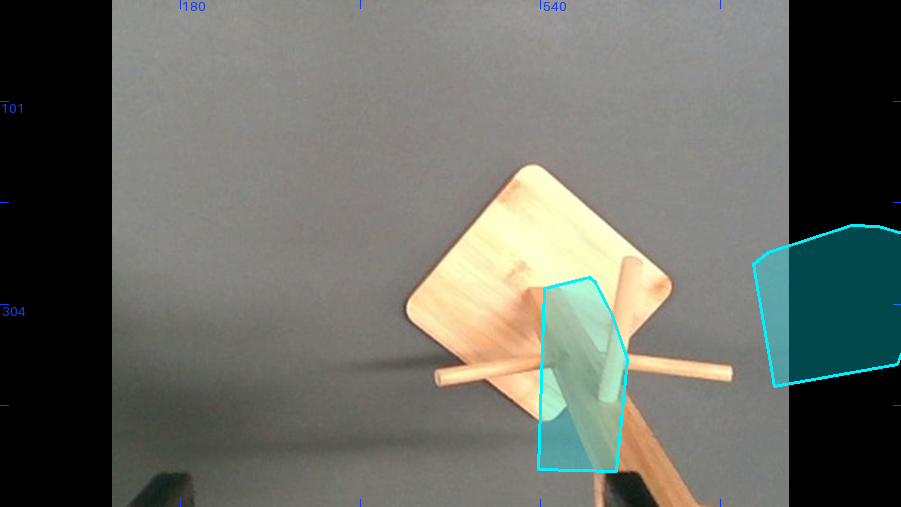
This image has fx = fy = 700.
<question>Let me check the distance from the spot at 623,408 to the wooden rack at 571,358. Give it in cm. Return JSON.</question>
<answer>{"estimate_cm": 6.8}</answer>
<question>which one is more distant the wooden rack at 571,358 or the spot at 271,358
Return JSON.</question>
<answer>{"estimate": "spot at 271,358"}</answer>
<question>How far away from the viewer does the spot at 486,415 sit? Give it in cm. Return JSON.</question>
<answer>{"estimate_cm": 59.6}</answer>
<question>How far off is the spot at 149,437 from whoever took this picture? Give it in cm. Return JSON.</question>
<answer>{"estimate_cm": 58.9}</answer>
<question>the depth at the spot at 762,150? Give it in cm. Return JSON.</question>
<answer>{"estimate_cm": 55.9}</answer>
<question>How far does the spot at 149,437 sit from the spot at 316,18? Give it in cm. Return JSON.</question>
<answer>{"estimate_cm": 37.6}</answer>
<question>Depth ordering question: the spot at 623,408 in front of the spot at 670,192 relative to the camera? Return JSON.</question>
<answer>{"estimate": true}</answer>
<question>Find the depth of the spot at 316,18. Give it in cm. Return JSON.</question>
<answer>{"estimate_cm": 52.6}</answer>
